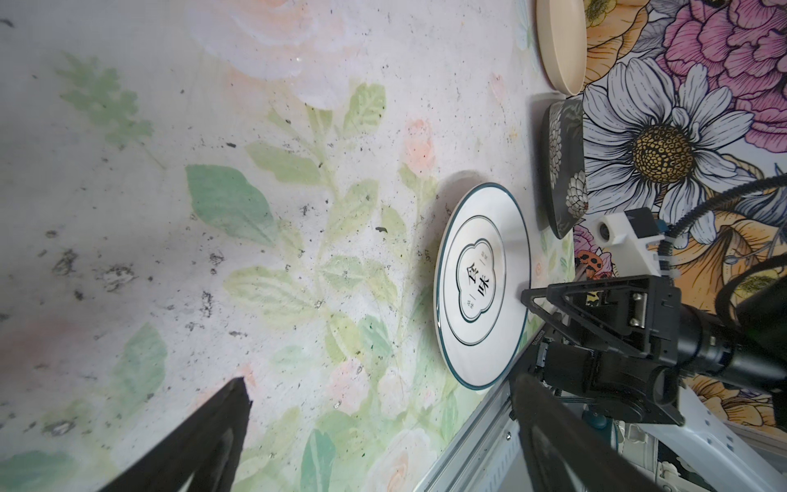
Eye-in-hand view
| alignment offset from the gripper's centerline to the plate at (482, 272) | right by 5in and down by 3in |
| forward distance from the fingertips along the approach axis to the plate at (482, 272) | 8in |
